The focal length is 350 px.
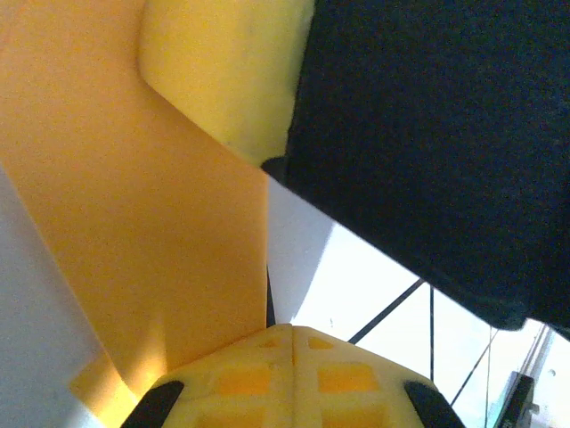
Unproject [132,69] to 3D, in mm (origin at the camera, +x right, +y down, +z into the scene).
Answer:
(-26, -25, 60)

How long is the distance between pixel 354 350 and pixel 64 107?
0.071m

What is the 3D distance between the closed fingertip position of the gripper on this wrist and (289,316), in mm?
8

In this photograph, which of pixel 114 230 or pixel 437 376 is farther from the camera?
pixel 437 376

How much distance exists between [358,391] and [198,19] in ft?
0.208

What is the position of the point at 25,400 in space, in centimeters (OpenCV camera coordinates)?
(-4.2, 3.0, 5.6)

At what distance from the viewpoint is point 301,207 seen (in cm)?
9.6

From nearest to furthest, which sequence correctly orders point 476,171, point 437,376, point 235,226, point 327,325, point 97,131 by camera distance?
1. point 476,171
2. point 97,131
3. point 235,226
4. point 327,325
5. point 437,376

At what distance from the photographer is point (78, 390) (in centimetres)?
6.2

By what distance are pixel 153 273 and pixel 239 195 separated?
2.4cm

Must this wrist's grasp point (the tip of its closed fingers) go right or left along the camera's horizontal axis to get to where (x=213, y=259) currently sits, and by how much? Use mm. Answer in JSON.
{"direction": "left", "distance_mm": 17}

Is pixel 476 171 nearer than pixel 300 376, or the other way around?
pixel 476 171

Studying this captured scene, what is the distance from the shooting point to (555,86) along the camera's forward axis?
0.111ft

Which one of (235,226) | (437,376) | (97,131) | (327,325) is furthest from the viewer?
(437,376)

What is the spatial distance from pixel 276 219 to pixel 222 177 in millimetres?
21

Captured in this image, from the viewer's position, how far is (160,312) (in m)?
0.071

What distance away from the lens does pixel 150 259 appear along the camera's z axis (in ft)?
0.222

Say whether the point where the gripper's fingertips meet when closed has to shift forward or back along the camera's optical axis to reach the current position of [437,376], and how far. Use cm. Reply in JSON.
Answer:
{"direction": "forward", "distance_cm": 9.4}

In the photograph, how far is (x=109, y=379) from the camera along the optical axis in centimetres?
6.5

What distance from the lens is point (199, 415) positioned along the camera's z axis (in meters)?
0.057

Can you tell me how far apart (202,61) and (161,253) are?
39 mm

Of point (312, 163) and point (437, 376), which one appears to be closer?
point (312, 163)

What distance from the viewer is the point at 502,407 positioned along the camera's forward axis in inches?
12.67

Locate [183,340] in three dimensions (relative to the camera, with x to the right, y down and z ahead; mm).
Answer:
(-21, 26, 75)

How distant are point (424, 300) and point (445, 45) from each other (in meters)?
0.149

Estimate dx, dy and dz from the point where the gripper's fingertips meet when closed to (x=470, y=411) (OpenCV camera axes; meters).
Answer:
(0.130, 0.103, 0.151)

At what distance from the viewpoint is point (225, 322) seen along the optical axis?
0.268 feet
